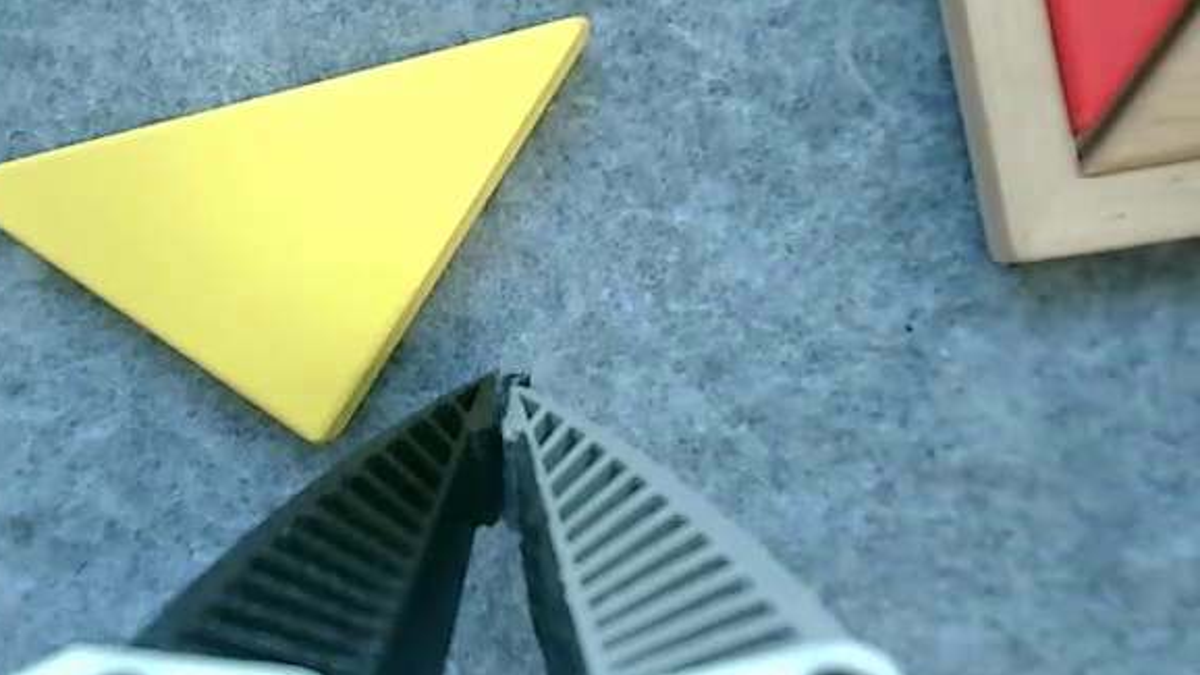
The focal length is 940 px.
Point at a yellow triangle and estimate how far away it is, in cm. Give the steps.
Location: (289, 223)
Opposite edges: (264, 97), (347, 421)
Span in the image = √((347 - 264)² + (421 - 97)²) = 334 px
True span ≈ 4.5 cm
Distance = focal length × true span / span in the image = 940 × 4.5 / 334 = 12.7 cm
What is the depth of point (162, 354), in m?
0.134
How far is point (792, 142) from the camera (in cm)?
12.7
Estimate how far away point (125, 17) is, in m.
0.138
